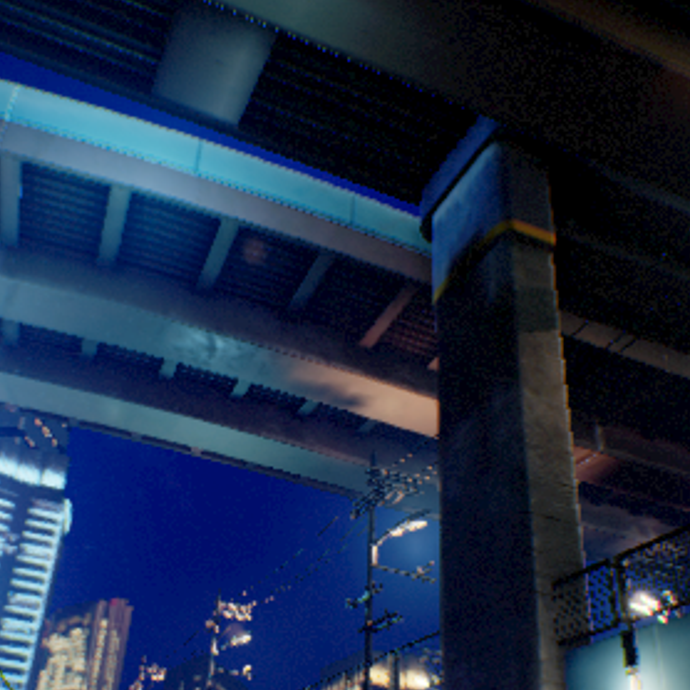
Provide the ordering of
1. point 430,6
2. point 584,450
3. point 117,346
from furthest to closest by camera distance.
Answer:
point 584,450 > point 117,346 > point 430,6

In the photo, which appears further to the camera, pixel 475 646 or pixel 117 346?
pixel 117 346

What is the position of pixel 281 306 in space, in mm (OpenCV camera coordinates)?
(-2200, -1140, 26581)

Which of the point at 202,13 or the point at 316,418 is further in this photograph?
the point at 316,418

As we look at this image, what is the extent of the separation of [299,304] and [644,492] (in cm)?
1664

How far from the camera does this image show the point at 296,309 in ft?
86.3

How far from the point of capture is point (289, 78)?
21.6 m

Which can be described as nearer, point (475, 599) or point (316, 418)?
point (475, 599)

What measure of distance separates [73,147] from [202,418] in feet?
36.5

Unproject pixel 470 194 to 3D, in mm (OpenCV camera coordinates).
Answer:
(3035, -3648, 21696)

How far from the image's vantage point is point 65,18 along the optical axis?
20.4m

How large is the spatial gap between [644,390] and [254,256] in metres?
14.8

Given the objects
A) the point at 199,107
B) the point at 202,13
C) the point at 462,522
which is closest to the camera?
the point at 462,522

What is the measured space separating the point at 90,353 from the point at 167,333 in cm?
476

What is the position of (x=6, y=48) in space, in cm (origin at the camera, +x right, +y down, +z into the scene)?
(-868, -740, 2059)

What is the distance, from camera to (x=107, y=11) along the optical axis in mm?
20038

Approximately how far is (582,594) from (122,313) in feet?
52.4

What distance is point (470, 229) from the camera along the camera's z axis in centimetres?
2106

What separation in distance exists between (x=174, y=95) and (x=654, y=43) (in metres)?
11.4

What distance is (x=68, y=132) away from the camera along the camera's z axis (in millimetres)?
22709

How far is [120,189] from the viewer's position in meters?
22.6

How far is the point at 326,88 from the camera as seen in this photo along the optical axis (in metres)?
21.9

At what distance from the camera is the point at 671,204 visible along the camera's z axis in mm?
22169
